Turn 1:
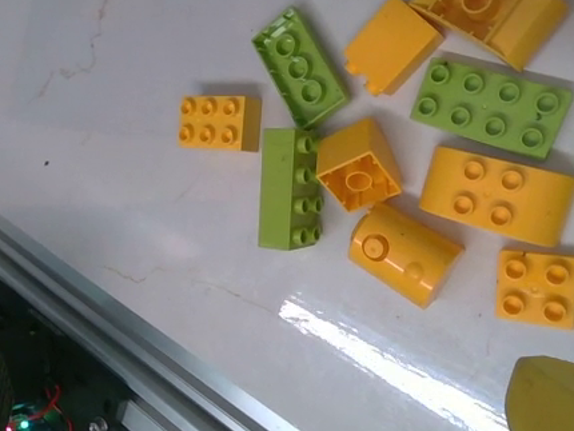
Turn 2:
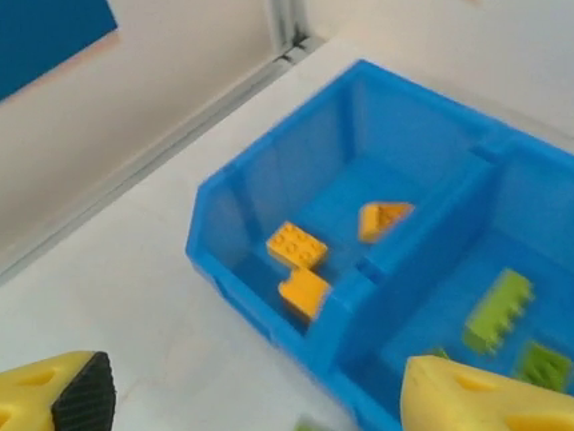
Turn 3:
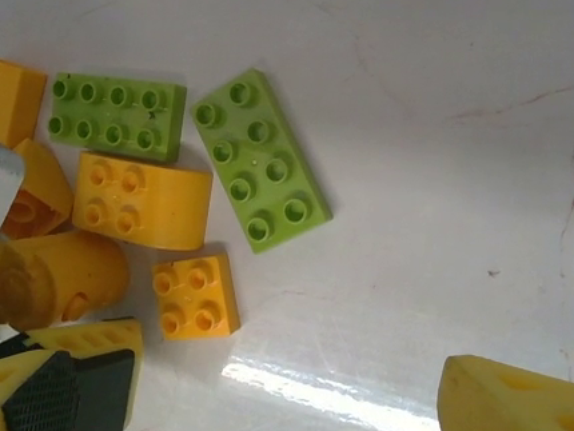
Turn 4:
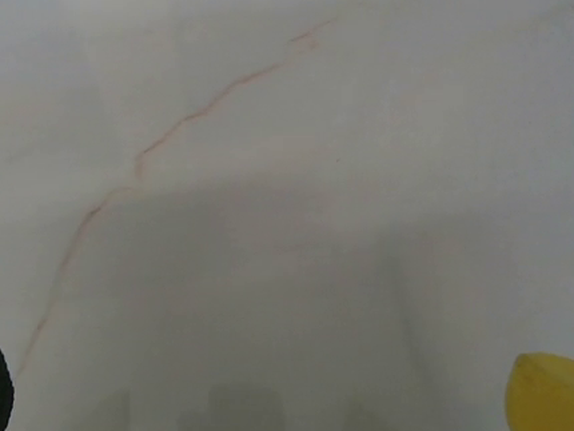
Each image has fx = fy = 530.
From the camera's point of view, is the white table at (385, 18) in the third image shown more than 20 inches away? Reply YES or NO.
NO.
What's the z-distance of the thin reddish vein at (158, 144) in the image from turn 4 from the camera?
The distance between the lens and the thin reddish vein at (158, 144) in the image from turn 4 is 6.9 inches.
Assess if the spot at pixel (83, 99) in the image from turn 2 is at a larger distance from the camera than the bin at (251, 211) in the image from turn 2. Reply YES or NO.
YES.
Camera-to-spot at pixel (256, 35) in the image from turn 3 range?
The spot at pixel (256, 35) in the image from turn 3 lies at roughly 7.9 inches from the camera.
